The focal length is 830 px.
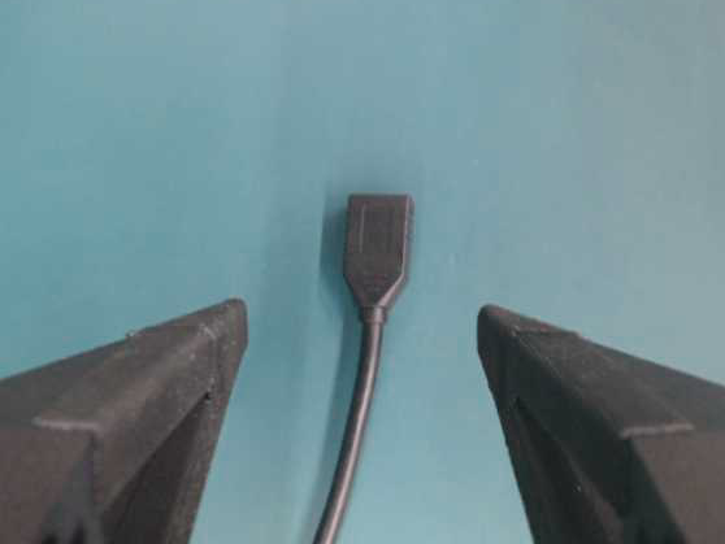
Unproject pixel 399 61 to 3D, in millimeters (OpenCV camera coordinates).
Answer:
(10, -58, 228)

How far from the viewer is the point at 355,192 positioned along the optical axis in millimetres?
223

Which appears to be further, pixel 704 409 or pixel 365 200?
pixel 365 200

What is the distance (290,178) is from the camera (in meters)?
0.223

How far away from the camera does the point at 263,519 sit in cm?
21.3

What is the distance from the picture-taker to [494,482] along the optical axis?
21.5 cm

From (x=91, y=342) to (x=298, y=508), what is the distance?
7.0 cm

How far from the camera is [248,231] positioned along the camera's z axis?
0.222 m

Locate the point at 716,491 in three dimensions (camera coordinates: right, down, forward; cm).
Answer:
(3.0, 1.9, 7.2)

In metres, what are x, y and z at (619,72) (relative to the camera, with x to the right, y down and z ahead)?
(0.070, -0.055, 0.228)

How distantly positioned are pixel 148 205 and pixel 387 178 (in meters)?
0.065

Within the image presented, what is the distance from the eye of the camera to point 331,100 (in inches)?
8.91

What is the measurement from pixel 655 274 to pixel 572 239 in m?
0.024

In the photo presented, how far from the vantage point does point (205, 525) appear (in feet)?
0.700

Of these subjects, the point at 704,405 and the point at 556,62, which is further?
the point at 556,62

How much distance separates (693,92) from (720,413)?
166 millimetres

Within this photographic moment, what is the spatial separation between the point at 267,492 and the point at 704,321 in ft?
0.404

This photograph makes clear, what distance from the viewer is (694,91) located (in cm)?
22.8

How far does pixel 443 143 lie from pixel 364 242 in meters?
0.036

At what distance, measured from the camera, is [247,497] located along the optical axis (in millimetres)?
214
